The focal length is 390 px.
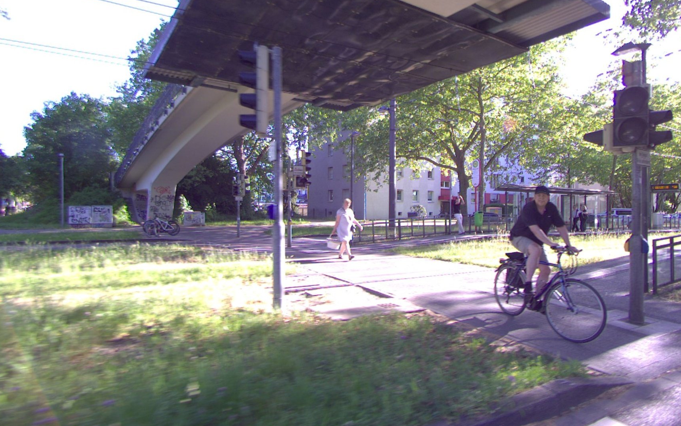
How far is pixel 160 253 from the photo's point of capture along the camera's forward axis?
1111 cm

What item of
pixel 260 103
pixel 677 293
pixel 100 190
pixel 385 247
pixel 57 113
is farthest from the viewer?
pixel 57 113

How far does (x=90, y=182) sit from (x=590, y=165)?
4864cm

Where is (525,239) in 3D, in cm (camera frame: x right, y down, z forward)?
(241, 33, 504)

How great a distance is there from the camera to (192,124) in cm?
1783

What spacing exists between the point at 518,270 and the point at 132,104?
33.6 metres

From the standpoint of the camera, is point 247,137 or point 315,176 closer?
point 247,137

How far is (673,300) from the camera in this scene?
6250 millimetres

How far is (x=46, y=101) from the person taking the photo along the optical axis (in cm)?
3420

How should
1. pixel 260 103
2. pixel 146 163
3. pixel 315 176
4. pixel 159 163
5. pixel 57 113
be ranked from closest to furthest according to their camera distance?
pixel 260 103, pixel 159 163, pixel 146 163, pixel 57 113, pixel 315 176

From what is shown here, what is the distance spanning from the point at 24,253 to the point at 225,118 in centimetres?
829

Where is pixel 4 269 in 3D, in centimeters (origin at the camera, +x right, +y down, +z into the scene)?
(-682, 111, 818)

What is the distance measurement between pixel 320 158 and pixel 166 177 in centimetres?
2537

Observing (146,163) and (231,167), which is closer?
(146,163)

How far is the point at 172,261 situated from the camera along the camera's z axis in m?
9.52

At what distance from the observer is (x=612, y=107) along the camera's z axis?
5.14m

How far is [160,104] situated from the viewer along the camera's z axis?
57.1ft

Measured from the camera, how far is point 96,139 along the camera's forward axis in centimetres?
3450

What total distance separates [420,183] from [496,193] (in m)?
16.2

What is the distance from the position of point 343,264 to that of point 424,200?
132 feet

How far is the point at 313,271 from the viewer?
8630mm

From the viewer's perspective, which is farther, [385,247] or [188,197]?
[188,197]

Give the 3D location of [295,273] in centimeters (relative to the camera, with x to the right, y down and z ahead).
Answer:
(-95, 123, 839)
